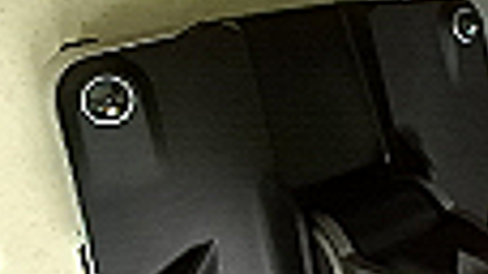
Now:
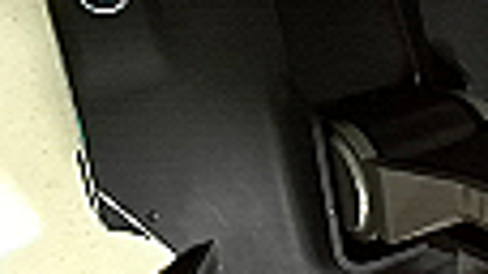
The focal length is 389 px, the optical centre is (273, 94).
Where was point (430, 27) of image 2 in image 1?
[396, 115]
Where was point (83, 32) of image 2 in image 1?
[90, 142]
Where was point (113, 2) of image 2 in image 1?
[117, 114]
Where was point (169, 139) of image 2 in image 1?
[166, 234]
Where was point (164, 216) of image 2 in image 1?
out of view
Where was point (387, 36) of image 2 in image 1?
[359, 121]
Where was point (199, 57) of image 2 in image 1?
[194, 157]
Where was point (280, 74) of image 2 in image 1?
[266, 168]
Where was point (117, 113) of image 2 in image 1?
[120, 213]
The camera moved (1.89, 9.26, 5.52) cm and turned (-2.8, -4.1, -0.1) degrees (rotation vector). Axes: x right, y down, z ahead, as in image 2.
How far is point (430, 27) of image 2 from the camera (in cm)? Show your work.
Same point in image 1: (396, 115)
Lens distortion: small
Corrected for the turn = (396, 115) rotated by (2.8, 4.1, 0.1) degrees = (427, 97)
Shift in y = 97 - 27 = 70 px
Pixels from centre = 97 - 94 = 3 px
Depth = (focal length * move down - pixels from centre * move ahead) / shift = (389 * 9.26 - 3 * 5.52) / 70 = (3602.14 - 16.56) / 70 = 3585.58 / 70 = 51.2 cm
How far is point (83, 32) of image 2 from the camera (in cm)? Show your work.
Same point in image 1: (90, 142)
Lens distortion: small
Corrected for the turn = (90, 142) rotated by (2.8, 4.1, 0.1) degrees = (124, 121)
Shift in y = 121 - 32 = 89 px
Pixels from centre = 121 - 94 = 27 px
Depth = (focal length * move down - pixels from centre * move ahead) / shift = (389 * 9.26 - 27 * 5.52) / 89 = (3602.14 - 149.04) / 89 = 3453.1 / 89 = 38.8 cm
